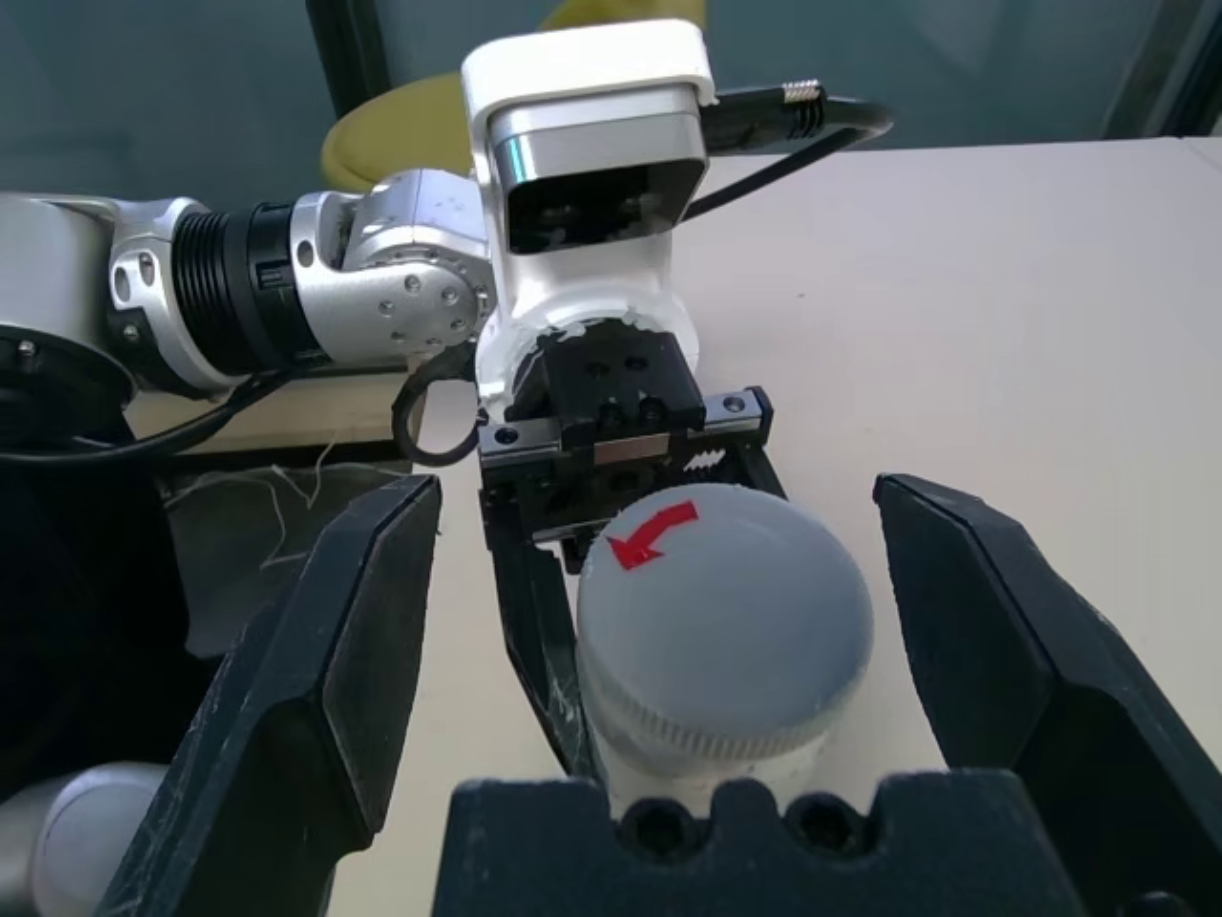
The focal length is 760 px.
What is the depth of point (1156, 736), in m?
0.069
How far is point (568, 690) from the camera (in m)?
0.155
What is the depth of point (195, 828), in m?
0.065
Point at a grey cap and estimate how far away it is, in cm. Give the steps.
Pixel: (728, 625)
Opposite edges: (577, 621), (871, 621)
Size in pixels = 871 - 577 = 294 px
True size ~ 4.8 cm
Depth = focal length * true size / size in pixels = 760 * 4.8 / 294 = 12.4 cm
